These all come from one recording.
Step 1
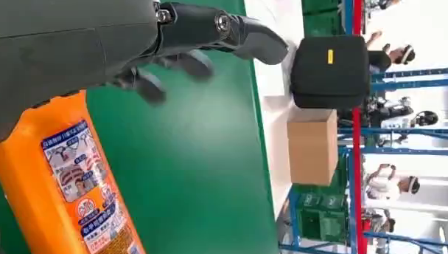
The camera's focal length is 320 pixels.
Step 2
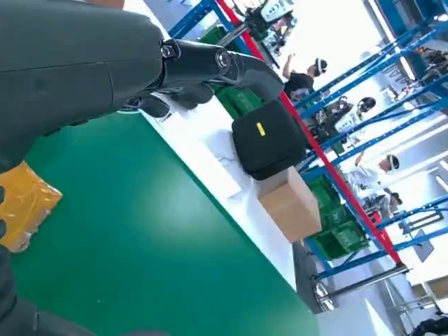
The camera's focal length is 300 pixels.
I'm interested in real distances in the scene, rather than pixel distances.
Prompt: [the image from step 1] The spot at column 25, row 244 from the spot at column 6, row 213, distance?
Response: ~33 mm

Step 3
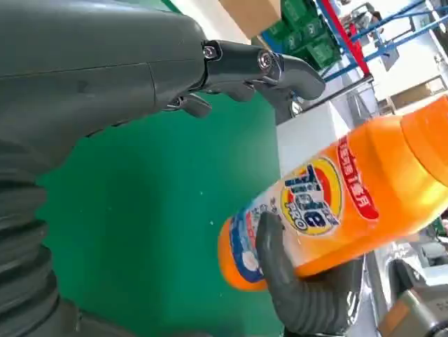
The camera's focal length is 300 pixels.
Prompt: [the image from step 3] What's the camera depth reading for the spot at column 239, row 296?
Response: ~486 mm

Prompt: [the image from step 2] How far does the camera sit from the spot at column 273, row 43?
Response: ~3924 mm

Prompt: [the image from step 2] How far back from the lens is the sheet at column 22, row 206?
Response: ~324 mm

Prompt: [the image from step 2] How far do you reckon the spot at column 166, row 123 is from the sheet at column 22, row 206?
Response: ~457 mm

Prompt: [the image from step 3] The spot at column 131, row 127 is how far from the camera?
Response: ~451 mm

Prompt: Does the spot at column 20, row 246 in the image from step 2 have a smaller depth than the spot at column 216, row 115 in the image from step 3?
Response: yep

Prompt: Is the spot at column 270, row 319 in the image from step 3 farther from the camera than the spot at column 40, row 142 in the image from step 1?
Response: yep

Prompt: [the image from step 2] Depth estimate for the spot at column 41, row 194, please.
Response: ~356 mm

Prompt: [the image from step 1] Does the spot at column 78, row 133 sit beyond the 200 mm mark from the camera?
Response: yep

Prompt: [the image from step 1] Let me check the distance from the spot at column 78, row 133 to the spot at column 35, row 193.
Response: ~54 mm

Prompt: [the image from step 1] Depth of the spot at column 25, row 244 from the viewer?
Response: ~241 mm

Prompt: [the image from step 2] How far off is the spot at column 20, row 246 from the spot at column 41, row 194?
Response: ~65 mm

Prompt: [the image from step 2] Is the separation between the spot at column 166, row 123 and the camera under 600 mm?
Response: nope

